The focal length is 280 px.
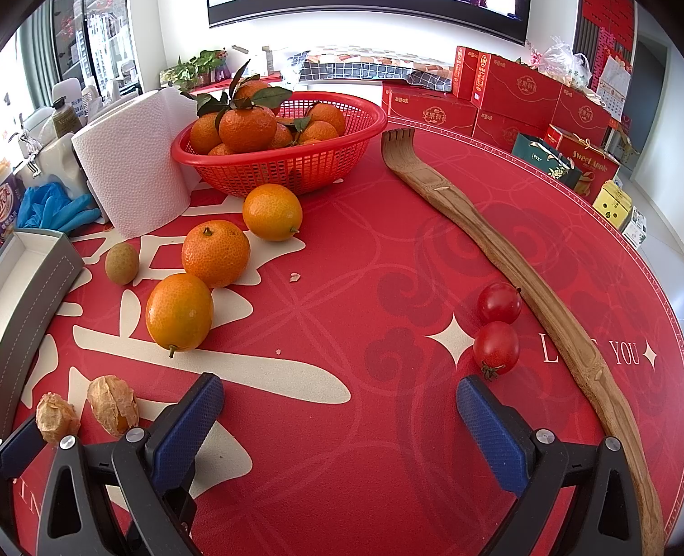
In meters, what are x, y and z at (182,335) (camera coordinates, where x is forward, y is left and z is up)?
(0.104, 0.069, -0.024)

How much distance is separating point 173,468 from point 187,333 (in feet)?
0.197

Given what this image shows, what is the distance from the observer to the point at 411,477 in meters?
0.087

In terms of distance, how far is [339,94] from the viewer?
0.233 meters

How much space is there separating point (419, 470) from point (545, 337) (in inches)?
4.06

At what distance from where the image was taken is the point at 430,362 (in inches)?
4.73

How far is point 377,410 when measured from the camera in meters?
0.106

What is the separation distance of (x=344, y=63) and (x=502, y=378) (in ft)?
4.819

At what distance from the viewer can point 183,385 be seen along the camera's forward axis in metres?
0.109

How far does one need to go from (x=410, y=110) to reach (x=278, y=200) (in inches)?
47.35

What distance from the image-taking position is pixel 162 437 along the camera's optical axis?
6.0cm

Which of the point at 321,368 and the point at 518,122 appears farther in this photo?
the point at 518,122

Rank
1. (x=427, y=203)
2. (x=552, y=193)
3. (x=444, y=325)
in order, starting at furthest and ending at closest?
1. (x=552, y=193)
2. (x=427, y=203)
3. (x=444, y=325)

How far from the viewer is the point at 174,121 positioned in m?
0.167

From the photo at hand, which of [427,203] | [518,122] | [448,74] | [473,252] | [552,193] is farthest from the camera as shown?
[448,74]

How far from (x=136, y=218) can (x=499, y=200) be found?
0.976 ft

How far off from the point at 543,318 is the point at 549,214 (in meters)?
0.143

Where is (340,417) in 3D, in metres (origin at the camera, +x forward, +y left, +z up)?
(0.104, 0.000, -0.057)

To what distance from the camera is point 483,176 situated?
0.780 feet

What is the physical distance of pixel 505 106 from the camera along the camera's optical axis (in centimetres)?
92.2

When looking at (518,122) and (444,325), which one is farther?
(518,122)

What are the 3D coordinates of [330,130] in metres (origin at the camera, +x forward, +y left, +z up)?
(0.202, 0.009, 0.118)

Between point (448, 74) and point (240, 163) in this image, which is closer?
point (240, 163)
